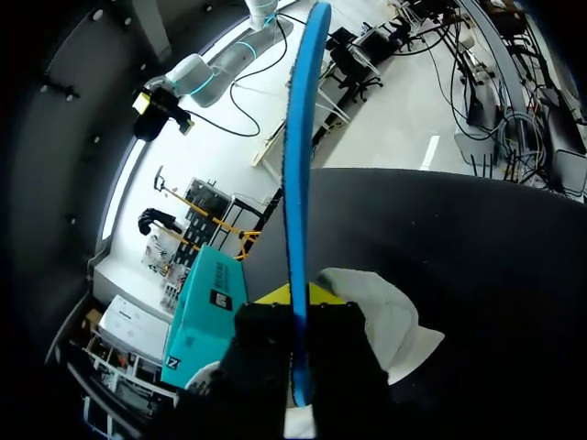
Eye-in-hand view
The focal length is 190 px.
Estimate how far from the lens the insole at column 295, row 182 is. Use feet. 0.2ft or so.
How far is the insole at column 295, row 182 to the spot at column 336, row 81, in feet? Straight line: 12.2ft.
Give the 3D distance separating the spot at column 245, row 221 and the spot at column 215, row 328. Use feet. The distance is about 9.7ft.
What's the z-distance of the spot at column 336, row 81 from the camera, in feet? It's about 9.2ft away.
